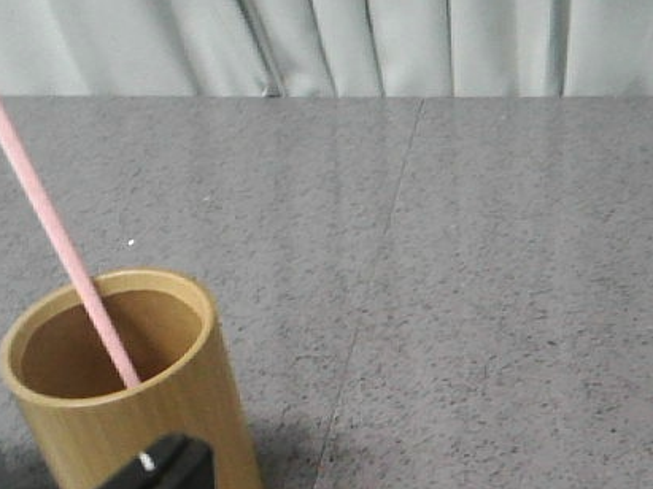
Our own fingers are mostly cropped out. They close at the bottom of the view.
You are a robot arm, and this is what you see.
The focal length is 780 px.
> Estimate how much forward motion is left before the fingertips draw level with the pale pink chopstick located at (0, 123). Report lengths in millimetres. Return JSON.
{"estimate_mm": 212}
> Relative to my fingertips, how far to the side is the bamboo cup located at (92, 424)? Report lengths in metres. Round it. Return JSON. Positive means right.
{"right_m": -0.12}
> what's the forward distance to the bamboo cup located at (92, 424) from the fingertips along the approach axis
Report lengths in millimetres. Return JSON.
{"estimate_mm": 147}
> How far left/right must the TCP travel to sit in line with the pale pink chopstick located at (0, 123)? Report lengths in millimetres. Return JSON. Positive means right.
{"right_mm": -170}
